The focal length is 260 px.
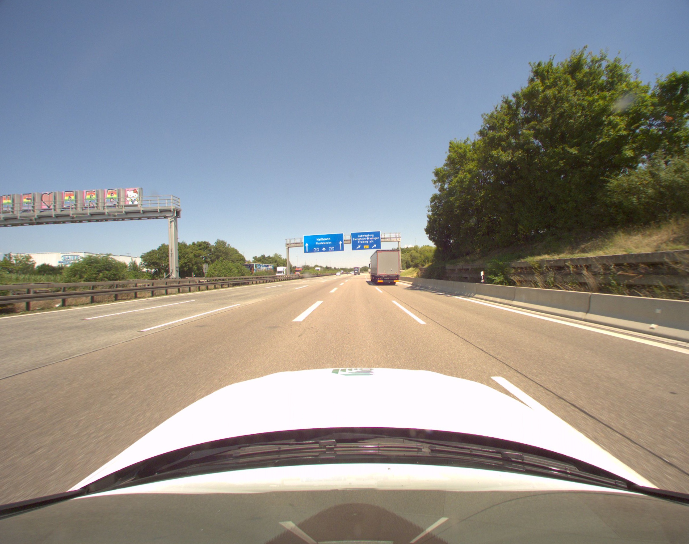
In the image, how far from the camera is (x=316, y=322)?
8068 mm

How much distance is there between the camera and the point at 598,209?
34.0 ft

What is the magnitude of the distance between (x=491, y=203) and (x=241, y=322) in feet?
55.0

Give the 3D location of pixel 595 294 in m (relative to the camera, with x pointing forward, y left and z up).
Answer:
(7.44, -7.10, -0.68)

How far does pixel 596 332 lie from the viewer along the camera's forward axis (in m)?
6.18

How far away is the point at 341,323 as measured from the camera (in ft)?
25.4

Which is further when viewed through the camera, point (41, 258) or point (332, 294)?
point (41, 258)

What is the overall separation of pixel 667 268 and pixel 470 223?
45.5 feet

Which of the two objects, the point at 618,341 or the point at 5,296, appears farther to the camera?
the point at 5,296

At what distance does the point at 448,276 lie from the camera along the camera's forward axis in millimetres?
22385

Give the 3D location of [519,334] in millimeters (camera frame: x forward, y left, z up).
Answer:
(6145, -4045, -1501)

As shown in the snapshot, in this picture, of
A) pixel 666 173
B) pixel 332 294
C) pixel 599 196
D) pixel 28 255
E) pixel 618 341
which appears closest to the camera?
pixel 618 341

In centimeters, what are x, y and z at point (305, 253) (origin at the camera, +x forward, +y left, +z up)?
(5711, 965, 385)

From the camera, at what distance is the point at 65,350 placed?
5.33 m

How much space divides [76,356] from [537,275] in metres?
14.8

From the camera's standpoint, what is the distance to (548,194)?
505 inches

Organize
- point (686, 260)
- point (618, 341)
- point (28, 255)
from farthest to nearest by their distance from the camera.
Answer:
point (28, 255)
point (686, 260)
point (618, 341)

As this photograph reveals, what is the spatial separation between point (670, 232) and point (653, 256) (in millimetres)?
1679

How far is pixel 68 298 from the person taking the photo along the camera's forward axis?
12.3 m

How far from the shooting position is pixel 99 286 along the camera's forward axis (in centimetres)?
1546

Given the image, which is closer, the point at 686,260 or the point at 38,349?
the point at 38,349

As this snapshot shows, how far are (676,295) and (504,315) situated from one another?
3786 millimetres

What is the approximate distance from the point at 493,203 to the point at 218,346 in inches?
715
